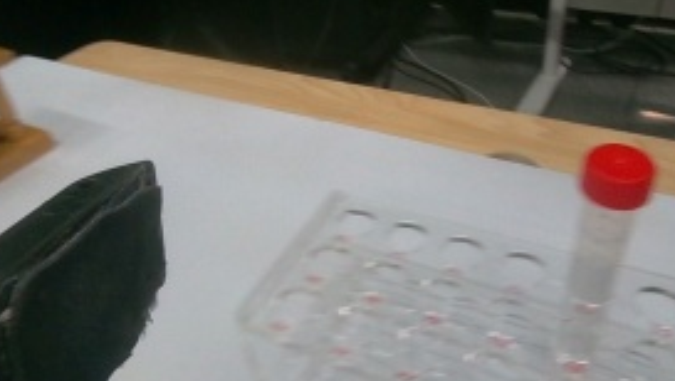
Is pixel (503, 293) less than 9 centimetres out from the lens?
no
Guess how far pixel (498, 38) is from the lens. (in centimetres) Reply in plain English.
Relative to the camera, pixel (498, 38) sits at a depth of 196.8 centimetres.
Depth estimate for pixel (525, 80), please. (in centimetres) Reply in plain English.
The distance from the camera to pixel (525, 80) is 170.7 centimetres.
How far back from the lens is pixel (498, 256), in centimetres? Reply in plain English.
From the viewpoint of this photo, pixel (498, 256) is 21.1 centimetres away.
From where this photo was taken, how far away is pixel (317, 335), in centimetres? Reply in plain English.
Relative to the camera, pixel (317, 335) sits at a depth of 19.3 centimetres.
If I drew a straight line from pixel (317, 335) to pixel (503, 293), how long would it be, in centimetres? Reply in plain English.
The Euclidean distance from pixel (317, 335) to pixel (503, 293) measures 6.9 centimetres.
